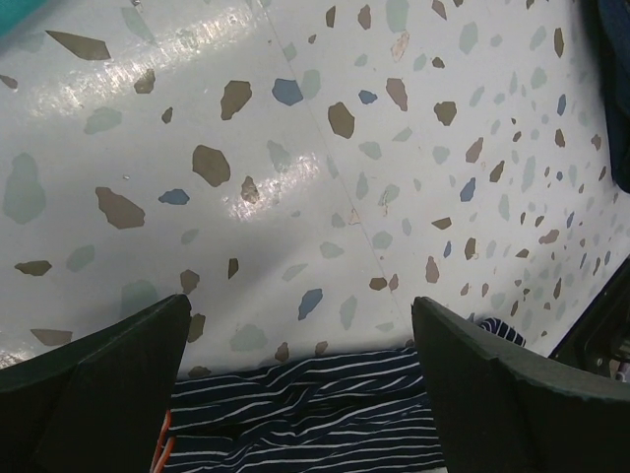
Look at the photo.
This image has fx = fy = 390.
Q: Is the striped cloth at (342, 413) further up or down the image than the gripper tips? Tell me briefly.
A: In the image, the striped cloth at (342, 413) appears further down.
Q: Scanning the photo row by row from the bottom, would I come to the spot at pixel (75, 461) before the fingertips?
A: Yes.
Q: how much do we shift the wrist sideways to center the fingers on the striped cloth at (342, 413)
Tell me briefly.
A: Approximately 1.9 centimetres to the right.
